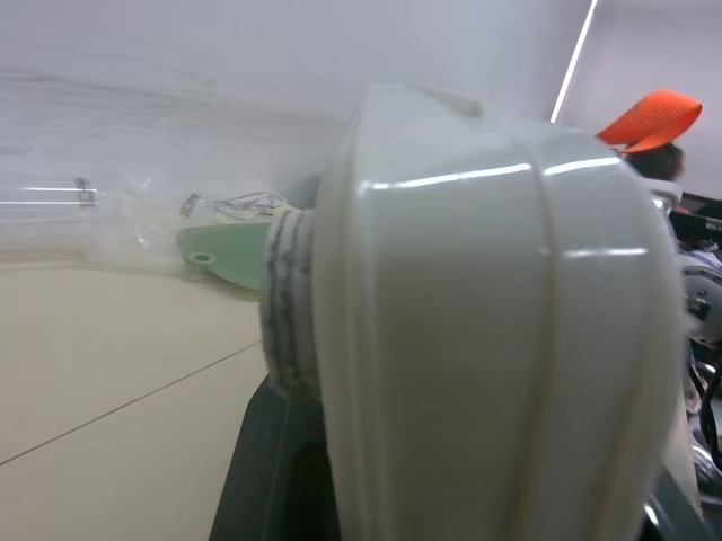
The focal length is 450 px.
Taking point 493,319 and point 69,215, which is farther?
point 69,215

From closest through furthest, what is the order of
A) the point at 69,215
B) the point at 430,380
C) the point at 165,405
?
the point at 430,380 < the point at 165,405 < the point at 69,215

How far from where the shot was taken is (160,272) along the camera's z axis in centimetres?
54.5

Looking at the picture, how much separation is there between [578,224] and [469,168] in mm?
17

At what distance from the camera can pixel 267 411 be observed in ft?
0.224

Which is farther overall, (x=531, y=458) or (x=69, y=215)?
(x=69, y=215)

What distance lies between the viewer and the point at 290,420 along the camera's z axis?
6.7 centimetres

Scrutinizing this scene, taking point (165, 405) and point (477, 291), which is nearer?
point (477, 291)

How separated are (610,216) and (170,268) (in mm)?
561

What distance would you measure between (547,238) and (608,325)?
0.54 inches

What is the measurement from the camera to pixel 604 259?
0.059 m

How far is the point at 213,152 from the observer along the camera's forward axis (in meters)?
0.804

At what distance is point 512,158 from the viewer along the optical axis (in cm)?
6.9

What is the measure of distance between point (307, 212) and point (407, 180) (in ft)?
0.049

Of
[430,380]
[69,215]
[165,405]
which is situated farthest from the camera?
[69,215]

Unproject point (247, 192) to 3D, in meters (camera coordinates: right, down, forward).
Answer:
(-0.231, -0.164, 0.908)

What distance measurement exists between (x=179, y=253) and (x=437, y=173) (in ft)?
1.878

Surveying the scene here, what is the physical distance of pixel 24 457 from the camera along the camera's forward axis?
11.12 inches

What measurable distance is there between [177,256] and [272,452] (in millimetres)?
561

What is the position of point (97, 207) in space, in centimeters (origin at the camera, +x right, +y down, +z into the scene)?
(-33.2, -8.2, 55.5)

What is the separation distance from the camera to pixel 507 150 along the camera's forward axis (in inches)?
2.81

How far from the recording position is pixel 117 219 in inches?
22.15

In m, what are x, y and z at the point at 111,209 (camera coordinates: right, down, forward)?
(-0.319, -0.081, 0.564)
